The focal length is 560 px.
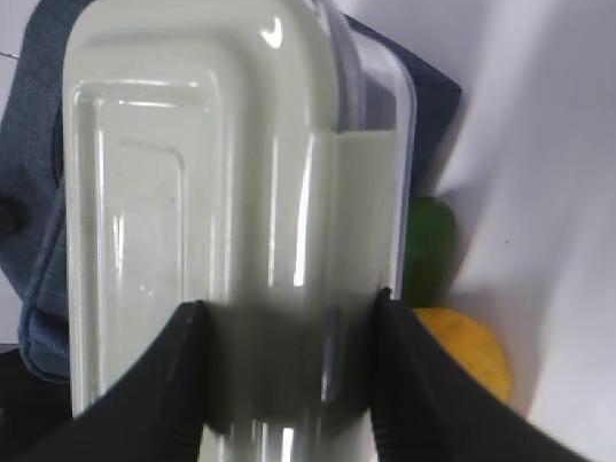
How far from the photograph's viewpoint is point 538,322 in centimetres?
26.3

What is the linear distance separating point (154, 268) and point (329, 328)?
0.046 m

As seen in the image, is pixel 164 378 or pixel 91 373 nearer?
pixel 164 378

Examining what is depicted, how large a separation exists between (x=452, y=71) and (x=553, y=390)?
17.4cm

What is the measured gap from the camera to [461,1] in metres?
0.317

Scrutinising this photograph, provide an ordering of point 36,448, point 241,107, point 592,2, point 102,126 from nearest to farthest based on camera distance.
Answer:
point 36,448
point 241,107
point 102,126
point 592,2

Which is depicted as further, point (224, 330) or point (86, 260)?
point (86, 260)

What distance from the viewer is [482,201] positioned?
29.3 centimetres

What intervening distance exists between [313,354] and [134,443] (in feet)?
0.127

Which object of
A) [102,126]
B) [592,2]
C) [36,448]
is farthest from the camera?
[592,2]

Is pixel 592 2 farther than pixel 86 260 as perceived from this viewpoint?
Yes

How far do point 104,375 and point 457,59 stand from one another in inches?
10.02

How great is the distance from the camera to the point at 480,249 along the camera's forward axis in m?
0.292

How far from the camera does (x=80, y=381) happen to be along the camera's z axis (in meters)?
0.151

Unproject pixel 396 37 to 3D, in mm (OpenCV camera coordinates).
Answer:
(56, -123, 356)

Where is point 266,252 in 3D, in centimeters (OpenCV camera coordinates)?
(-0.7, 0.4, 10.0)

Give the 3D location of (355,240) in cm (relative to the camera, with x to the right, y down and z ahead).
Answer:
(0.8, 0.2, 10.0)

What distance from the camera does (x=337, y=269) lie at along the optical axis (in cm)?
9.9

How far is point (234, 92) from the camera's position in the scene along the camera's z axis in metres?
0.096

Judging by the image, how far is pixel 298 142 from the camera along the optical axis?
0.309ft

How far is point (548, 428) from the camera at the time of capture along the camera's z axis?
25.4cm

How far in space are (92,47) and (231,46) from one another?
0.157 ft
